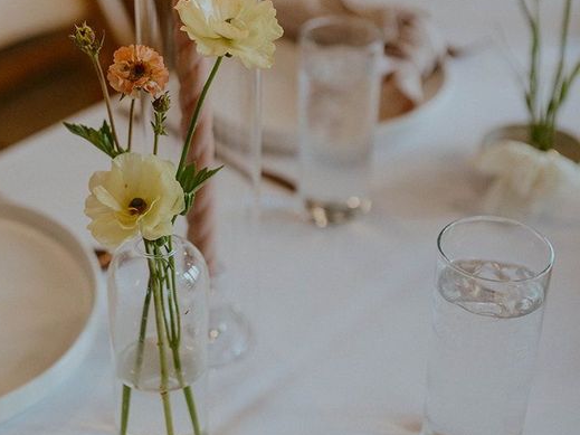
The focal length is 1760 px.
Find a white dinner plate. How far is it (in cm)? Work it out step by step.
Pixel: (286, 104)
Edges: (215, 109), (439, 96)
Size in the image = sqrt((439 - 215)^2 + (109 - 96)^2) = 224 px
Physical size: about 16.3 cm
Distance from the camera = focal length * physical size / size in the image = 1760 * 16.3 / 224 = 128.1 cm
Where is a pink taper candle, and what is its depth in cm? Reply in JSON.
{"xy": [193, 78], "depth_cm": 97.5}
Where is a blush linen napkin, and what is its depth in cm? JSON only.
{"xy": [393, 27], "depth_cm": 129.0}
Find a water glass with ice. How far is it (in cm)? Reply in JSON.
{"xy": [484, 343], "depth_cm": 93.8}
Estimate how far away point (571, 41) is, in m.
1.379
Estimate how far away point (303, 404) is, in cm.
100.8
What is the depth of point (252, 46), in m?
0.873
